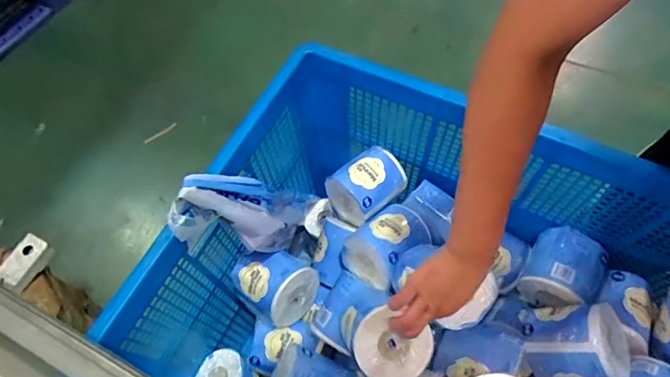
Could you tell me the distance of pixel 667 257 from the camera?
663mm

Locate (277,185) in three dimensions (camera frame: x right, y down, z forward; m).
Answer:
(-0.099, -0.006, 0.768)

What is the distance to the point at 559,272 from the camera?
26.35 inches

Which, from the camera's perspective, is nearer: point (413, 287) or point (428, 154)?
point (413, 287)

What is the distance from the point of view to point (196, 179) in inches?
21.02

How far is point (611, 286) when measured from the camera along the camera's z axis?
697mm

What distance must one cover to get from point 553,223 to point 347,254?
0.343 meters

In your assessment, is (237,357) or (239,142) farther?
(237,357)

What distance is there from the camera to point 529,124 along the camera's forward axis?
400mm

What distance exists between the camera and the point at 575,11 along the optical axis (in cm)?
32.7

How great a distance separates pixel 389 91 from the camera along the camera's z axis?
65.2cm

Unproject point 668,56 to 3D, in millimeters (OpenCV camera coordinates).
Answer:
(946, -374, 1251)

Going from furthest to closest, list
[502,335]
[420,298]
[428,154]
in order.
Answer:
[428,154] > [502,335] > [420,298]

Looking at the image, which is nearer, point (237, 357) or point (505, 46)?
point (505, 46)

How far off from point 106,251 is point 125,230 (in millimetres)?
65

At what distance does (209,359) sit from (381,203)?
0.411m

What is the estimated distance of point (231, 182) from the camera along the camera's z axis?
0.574 m

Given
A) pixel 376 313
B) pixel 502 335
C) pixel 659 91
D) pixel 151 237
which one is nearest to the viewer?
pixel 376 313

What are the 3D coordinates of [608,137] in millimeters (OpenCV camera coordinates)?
(828, -155, 1335)

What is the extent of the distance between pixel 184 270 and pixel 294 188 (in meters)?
0.273

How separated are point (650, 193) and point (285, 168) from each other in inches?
21.21

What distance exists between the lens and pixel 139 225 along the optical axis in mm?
1094

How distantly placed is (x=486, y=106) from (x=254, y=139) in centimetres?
34.9
